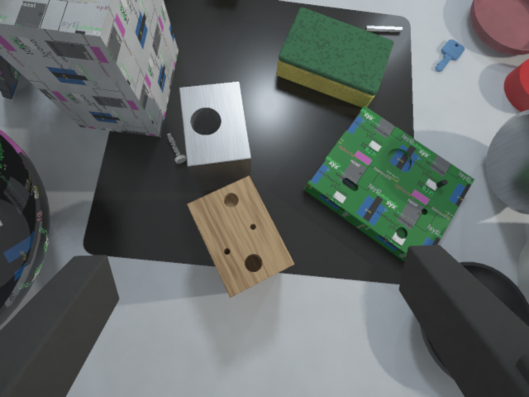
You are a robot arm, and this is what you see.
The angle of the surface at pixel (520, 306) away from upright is 32°.
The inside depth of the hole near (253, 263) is 0.02 metres.
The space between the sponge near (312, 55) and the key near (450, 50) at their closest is 0.06 metres.
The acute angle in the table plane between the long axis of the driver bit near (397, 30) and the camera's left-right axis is 1°.
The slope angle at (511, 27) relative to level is 0°.
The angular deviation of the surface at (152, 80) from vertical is 0°.
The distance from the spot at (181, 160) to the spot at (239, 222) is 0.10 metres.
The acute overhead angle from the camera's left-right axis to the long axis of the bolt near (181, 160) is 63°.
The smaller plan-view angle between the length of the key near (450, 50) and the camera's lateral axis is 51°.
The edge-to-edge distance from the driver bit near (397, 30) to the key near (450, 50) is 0.05 metres.
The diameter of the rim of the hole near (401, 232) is 0.01 metres.
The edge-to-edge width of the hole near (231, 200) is 0.01 metres.
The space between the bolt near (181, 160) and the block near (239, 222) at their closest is 0.06 metres.
